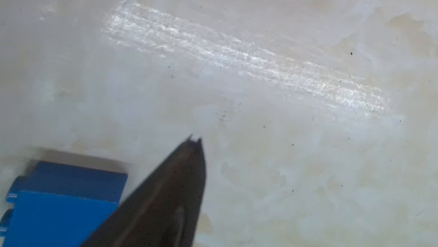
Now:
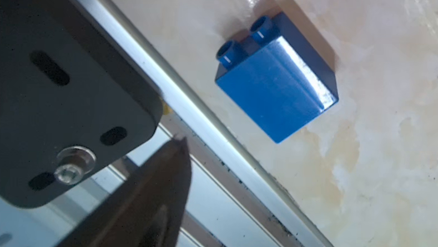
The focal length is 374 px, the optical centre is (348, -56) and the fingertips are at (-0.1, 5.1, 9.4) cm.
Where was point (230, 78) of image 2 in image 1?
[10, 245]
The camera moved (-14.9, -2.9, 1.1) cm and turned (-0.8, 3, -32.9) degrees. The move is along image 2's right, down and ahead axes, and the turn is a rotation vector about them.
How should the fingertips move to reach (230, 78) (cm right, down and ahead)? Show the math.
In image 1: (10, 245)
Lens distortion: small
Without the rotation = (10, 245) rotated by (0.8, -3, 32.9) degrees = (-141, 6)
Shift in x = -141 - 230 = -371 px
Pixels from centre = -141 - 348 = -489 px
Depth = (focal length × move right - pixels from centre × move ahead) / shift = (374 × (-14.9) - (-489) × 1.1) / (-371) = (-5572.6 - (-537.9)) / (-371) = -5034.7 / (-371) = 13.6 cm
Right of the camera ≈ -4.3 cm
Down from the camera ≈ 4.6 cm
Offset = (right, down, depth) - fingertips = (-4.3, 4.6, 13.6) - (-0.1, 5.1, 9.4) = (-4.2, -0.5, 4.2) cm
Would closing now pinch that exact spot? no
